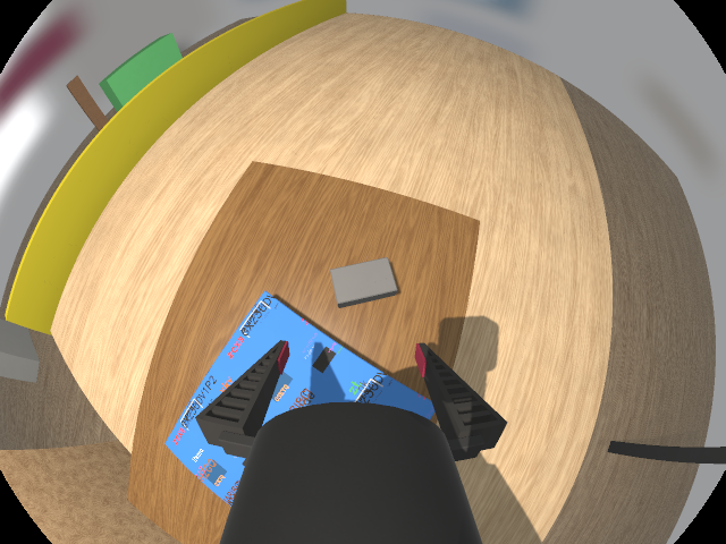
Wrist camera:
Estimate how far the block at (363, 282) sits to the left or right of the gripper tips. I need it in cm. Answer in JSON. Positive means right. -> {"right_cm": 1.0}
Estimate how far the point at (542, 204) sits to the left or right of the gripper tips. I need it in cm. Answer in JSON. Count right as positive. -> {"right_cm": 28.1}
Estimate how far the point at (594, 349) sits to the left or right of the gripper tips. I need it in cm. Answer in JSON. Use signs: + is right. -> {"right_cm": 32.0}
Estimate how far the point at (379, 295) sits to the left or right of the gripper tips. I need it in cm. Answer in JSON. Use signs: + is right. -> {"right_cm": 2.5}
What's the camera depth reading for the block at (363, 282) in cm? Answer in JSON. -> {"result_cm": 24.1}
